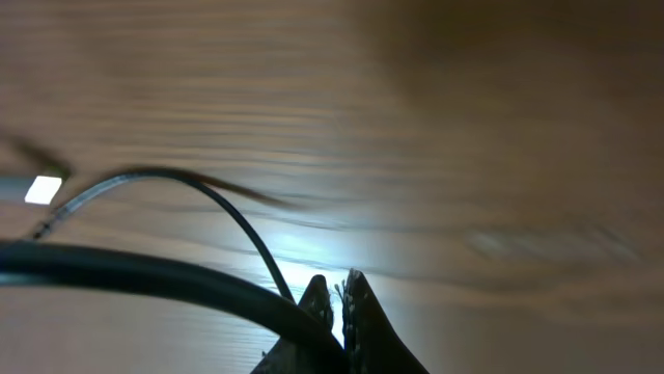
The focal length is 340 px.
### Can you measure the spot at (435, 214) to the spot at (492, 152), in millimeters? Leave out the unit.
43

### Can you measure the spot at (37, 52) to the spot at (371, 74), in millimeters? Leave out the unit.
186

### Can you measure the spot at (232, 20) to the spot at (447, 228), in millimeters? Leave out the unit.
157

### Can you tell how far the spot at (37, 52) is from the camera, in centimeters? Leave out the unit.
18.7

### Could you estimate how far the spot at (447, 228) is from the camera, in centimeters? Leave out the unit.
18.4

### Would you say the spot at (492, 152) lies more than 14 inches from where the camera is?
No.

